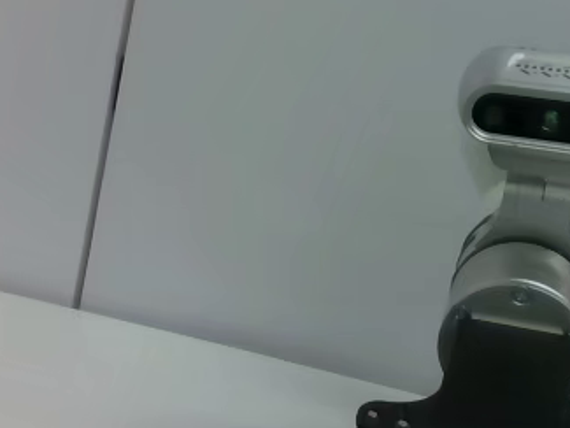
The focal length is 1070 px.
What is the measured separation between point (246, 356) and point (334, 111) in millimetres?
198

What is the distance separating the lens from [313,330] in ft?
2.724

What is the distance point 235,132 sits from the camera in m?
0.805

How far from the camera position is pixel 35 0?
0.799 metres

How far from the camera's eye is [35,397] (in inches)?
26.06

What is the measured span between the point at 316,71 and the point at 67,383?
0.288 meters

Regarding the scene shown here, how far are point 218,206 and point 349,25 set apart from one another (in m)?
0.169

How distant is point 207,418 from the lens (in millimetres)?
684

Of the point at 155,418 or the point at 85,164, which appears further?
the point at 85,164

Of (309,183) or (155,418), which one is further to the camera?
(309,183)

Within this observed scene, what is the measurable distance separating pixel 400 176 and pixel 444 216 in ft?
0.148

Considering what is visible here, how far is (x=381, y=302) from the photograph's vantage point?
0.822 metres

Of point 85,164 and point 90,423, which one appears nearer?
point 90,423

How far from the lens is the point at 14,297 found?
83.0 centimetres

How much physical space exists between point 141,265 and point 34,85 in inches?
6.33

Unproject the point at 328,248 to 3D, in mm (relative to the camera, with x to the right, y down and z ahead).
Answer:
(34, 26, 817)

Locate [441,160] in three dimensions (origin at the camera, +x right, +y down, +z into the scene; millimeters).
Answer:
(116, -40, 796)

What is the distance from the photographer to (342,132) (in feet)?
2.618

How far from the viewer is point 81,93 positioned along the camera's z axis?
0.811 m

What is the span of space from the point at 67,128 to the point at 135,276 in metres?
0.126

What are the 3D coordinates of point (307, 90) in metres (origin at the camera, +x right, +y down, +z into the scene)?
(0.017, -0.092, 0.794)
